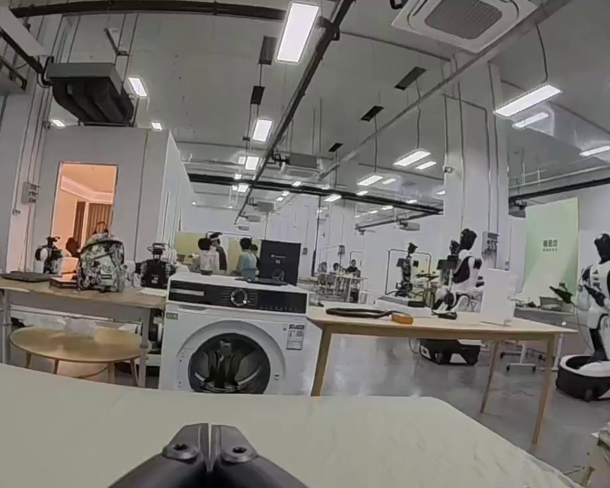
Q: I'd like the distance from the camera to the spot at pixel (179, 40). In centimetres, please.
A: about 671.9 cm
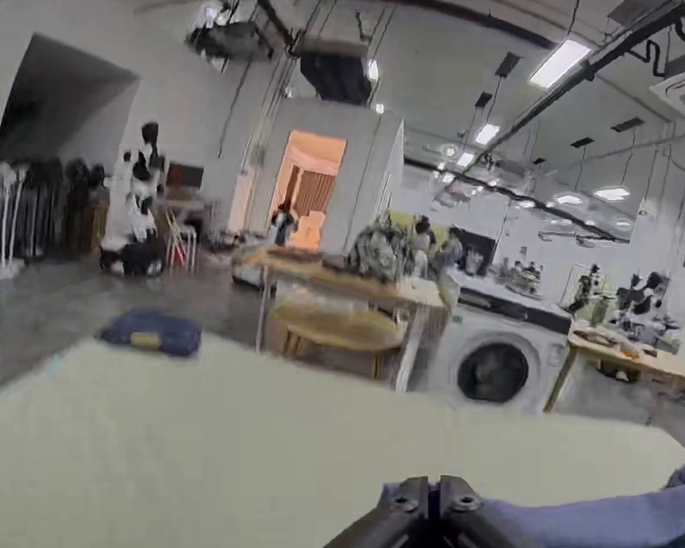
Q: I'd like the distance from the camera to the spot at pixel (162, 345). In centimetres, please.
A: about 77.5 cm
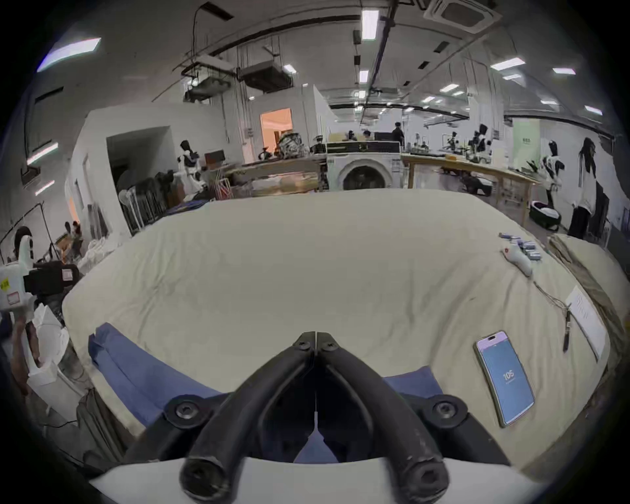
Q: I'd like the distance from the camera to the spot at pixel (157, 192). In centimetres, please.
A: about 357.3 cm
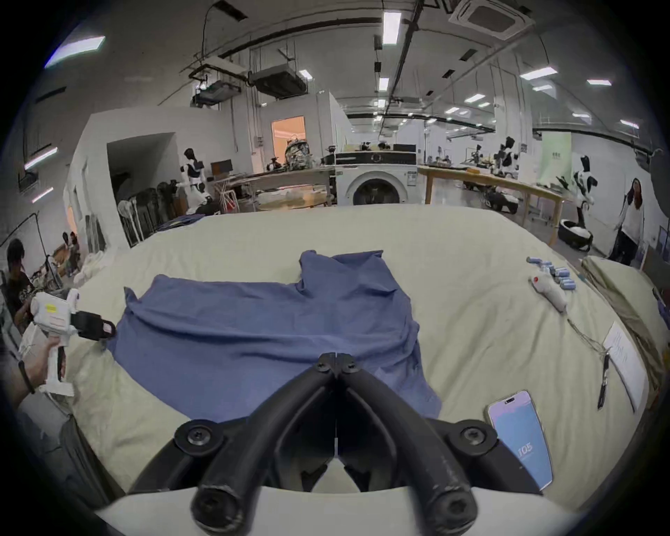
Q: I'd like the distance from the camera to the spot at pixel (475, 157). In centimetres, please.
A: about 454.1 cm
